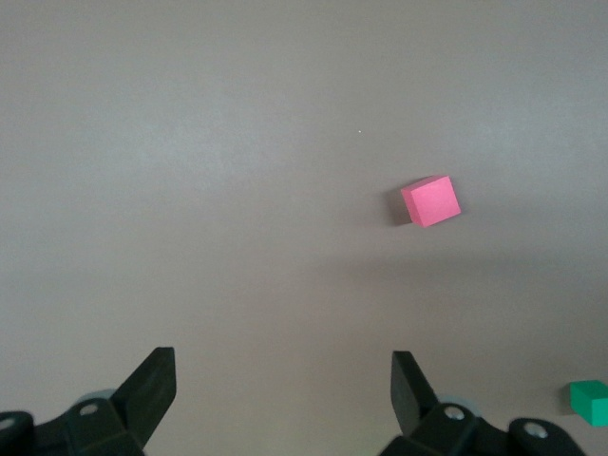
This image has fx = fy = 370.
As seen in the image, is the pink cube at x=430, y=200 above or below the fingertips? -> above
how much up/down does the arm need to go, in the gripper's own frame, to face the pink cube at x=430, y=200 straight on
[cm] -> up: 7.5 centimeters
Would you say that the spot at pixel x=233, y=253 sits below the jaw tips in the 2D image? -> no
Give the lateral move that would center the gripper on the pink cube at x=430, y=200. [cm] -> right: 19.1 centimeters
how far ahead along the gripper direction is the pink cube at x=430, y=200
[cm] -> 38.3 centimeters
